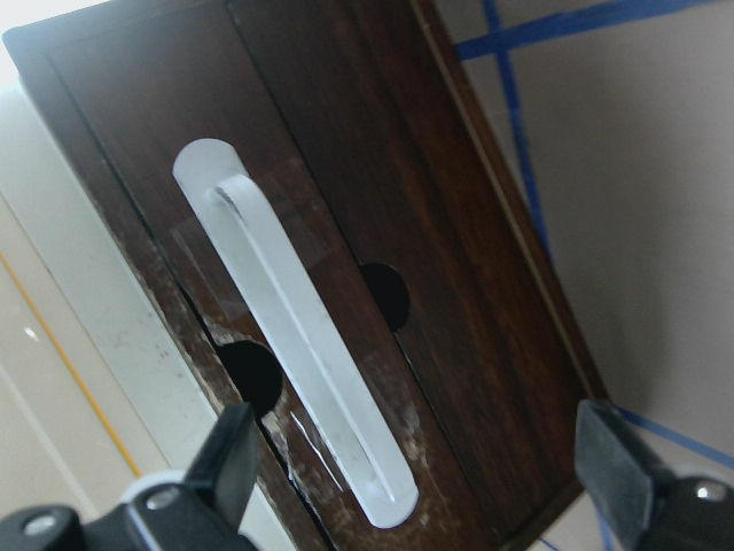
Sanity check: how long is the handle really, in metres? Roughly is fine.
0.21 meters

